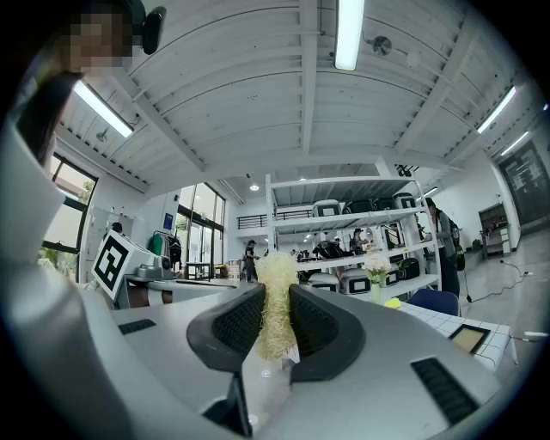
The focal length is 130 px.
From where this photo was taken, how far away is the spot at [204, 259]? (Unit: m) Roughly is fine.
4.9 meters

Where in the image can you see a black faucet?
not visible

Say whether the spot at [211, 173] sits closer to the lens than the spot at [258, 102] does. Answer yes or no.
no

